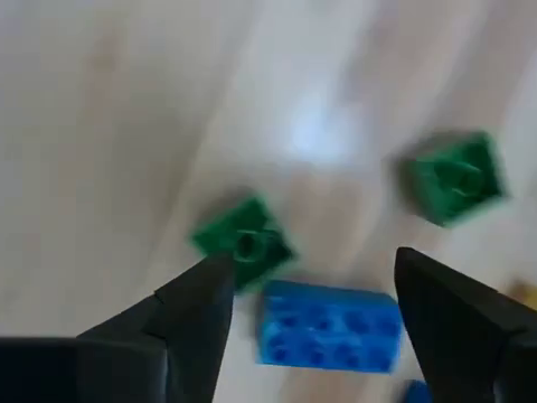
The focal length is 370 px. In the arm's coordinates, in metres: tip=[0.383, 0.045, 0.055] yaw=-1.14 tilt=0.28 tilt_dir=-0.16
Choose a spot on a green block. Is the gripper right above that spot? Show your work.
Green block: at (245, 242)
Spot straight below the gripper: (288, 236)
Offset right in the image ≈ -0.017 m
Offset up in the image ≈ -0.002 m
Image right, in the arm's axes = (cos(yaw), sin(yaw)) = (cos(-1.14), sin(-1.14)) = (0.418, -0.909)
Image up, in the arm's axes = (-sin(yaw), cos(yaw)) = (0.909, 0.418)
Move = offset right · image right + offset up · image up = -0.017 · (0.418, -0.909) + (-0.002) · (0.909, 0.418) = (-0.009, 0.015) m
Target = tip + move = (0.383, 0.045) + (-0.009, 0.015) = (0.374, 0.060) m
Length of the move = √((-0.009)² + 0.015²) = 0.017 m
Lined up (within 0.02 m)? 0.017 < 0.02, so yes
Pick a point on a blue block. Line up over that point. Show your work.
Blue block: at (329, 325)
Spot straight below the gripper: (288, 236)
Offset right in the image ≈ 0.018 m
Offset up in the image ≈ -0.039 m
Image right, in the arm's axes = (cos(yaw), sin(yaw)) = (cos(-1.14), sin(-1.14)) = (0.418, -0.909)
Image up, in the arm's axes = (-sin(yaw), cos(yaw)) = (0.909, 0.418)
Move = offset right · image right + offset up · image up = 0.018 · (0.418, -0.909) + (-0.039) · (0.909, 0.418) = (-0.028, -0.033) m
Target = tip + move = (0.383, 0.045) + (-0.028, -0.033) = (0.355, 0.012) m
Length of the move = √((-0.028)² + (-0.033)²) = 0.043 m
Already lined up (within 0.02 m)? 0.043 ≥ 0.02, so no
